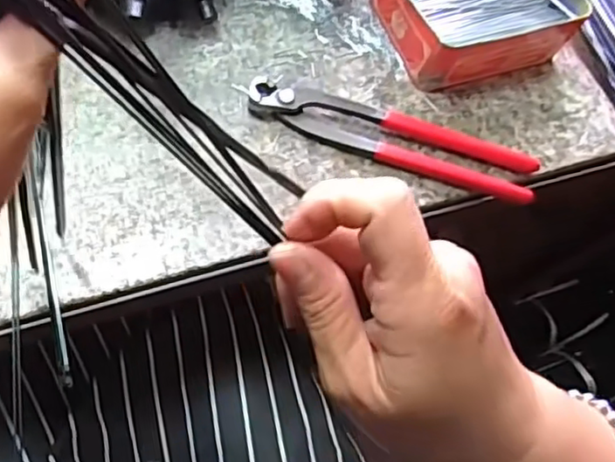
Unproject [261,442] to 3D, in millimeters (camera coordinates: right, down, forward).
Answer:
(-38, 162, 484)

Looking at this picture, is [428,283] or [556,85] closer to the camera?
[428,283]

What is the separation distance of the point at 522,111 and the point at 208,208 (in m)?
0.242

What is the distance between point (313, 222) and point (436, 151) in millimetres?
268

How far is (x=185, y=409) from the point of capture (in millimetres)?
502

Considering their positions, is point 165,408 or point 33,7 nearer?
point 33,7

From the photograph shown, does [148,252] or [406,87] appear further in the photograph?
[406,87]

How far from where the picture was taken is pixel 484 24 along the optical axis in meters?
0.476

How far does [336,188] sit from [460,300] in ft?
0.166

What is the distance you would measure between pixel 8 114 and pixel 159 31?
33.2 cm

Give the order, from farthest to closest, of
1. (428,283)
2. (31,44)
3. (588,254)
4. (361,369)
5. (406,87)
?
(588,254) > (406,87) > (361,369) > (428,283) > (31,44)

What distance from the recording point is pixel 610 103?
0.496 m

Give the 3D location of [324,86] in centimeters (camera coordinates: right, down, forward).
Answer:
(1.0, -10.5, 45.9)

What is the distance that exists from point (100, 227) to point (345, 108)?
0.613 ft

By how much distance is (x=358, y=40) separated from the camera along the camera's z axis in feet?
1.579

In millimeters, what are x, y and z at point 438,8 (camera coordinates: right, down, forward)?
(93, -166, 481)

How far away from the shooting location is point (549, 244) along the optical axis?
3.452 ft

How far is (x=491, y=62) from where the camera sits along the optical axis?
47.1 cm

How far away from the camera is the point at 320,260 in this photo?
0.211 metres

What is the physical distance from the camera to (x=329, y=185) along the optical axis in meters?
0.206

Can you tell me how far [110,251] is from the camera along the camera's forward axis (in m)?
0.379

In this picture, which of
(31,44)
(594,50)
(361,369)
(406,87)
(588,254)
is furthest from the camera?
(588,254)

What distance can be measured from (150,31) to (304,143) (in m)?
0.147
